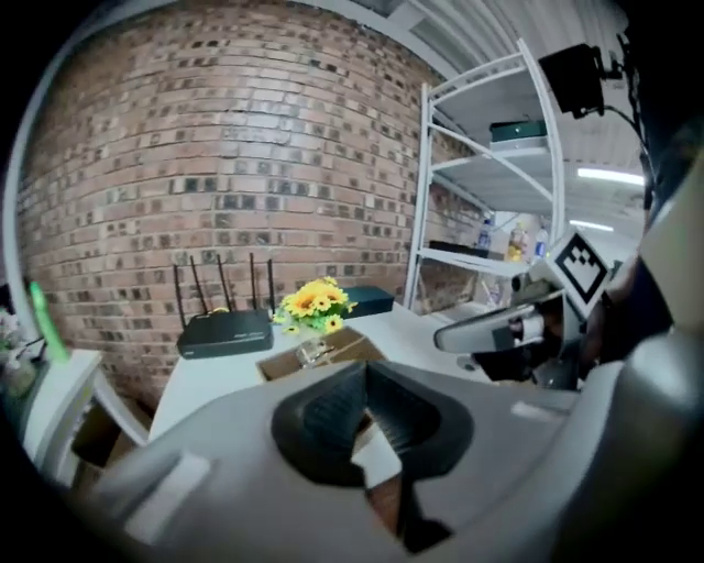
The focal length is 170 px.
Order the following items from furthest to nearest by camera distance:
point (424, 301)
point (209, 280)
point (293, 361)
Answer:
point (424, 301), point (209, 280), point (293, 361)

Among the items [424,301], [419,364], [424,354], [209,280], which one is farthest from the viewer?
[424,301]

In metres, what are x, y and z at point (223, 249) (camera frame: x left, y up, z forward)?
(0.440, 0.100, 0.461)

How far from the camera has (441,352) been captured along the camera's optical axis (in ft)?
1.399

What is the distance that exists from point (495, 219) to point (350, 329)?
1.569m

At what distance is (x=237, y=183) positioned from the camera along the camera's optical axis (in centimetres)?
42.4

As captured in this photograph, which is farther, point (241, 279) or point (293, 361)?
point (241, 279)

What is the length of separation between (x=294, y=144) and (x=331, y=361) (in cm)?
66.3

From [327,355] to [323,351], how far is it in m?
0.014

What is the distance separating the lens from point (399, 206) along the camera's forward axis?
729 millimetres

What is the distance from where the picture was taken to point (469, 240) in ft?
3.504

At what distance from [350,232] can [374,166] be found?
1.002ft

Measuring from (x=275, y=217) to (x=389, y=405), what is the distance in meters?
0.598

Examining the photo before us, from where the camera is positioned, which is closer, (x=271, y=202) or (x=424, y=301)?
(x=271, y=202)

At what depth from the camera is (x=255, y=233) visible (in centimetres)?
49.9

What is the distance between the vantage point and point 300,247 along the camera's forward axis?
23.03 inches

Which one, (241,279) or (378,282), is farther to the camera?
(378,282)

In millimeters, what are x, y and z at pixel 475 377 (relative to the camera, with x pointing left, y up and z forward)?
(-295, -245, 324)

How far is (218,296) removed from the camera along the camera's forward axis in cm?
48.5

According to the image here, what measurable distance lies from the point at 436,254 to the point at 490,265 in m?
0.238

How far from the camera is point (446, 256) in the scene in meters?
0.641

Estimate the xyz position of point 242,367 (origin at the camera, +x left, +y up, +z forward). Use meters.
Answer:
(0.257, -0.200, 0.305)

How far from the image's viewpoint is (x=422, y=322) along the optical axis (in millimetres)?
591
